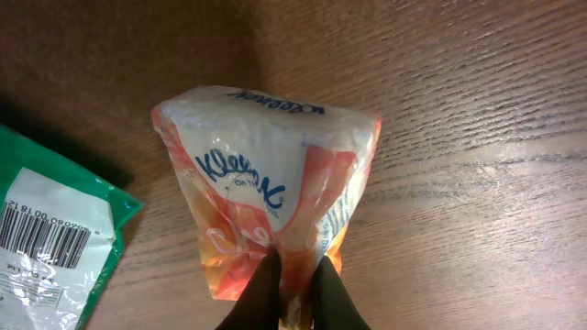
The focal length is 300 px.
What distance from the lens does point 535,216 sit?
0.463 feet

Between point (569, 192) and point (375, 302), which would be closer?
point (569, 192)

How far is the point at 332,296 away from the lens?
0.067 m

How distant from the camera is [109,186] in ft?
0.447

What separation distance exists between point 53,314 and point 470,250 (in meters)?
0.244

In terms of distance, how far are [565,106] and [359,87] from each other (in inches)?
3.21

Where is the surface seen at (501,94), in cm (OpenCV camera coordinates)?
(8.3, -2.7, 11.7)

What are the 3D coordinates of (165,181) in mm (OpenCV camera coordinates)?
(-62, 9, 147)

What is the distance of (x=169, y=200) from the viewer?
0.500 feet

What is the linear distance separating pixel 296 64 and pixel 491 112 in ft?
0.267

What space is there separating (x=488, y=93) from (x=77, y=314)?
0.252 meters

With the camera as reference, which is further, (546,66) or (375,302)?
(375,302)

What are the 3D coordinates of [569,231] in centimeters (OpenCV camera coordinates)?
(13.5, 3.3, 14.3)

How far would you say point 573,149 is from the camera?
12.5cm

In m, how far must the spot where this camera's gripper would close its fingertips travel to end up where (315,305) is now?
0.019

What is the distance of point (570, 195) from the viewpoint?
0.442 feet

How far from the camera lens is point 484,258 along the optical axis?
0.507 ft

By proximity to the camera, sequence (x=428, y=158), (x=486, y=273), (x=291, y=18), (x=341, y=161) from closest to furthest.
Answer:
(x=341, y=161)
(x=291, y=18)
(x=428, y=158)
(x=486, y=273)

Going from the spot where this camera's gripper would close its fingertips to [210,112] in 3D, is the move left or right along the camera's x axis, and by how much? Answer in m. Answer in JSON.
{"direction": "left", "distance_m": 0.021}

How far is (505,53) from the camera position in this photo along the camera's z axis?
110 mm

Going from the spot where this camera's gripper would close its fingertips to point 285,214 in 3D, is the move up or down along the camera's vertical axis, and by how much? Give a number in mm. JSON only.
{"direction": "up", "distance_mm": 22}

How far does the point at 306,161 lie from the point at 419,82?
73mm

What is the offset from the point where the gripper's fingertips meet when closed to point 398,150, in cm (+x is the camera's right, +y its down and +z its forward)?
(4.8, -4.1, 3.6)

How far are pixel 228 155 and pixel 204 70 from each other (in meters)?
0.059

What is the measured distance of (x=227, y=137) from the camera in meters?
0.077

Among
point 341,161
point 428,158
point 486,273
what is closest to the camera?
point 341,161
